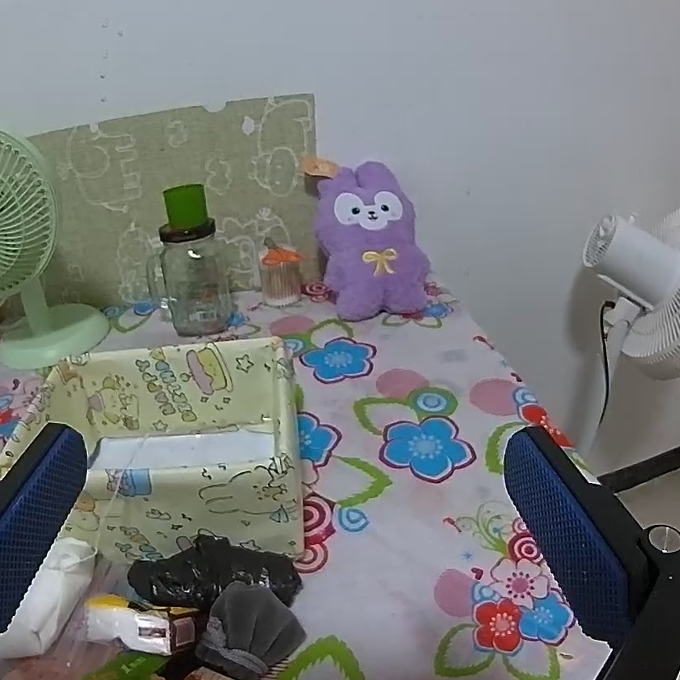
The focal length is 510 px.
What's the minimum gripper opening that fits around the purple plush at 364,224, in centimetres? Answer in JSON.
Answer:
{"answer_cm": 12.0}
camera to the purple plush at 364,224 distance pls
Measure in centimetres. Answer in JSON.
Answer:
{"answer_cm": 64.1}
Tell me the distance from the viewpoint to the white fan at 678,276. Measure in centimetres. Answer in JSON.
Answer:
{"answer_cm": 60.0}
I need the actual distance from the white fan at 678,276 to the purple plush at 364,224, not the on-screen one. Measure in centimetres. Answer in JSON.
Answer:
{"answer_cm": 49.3}
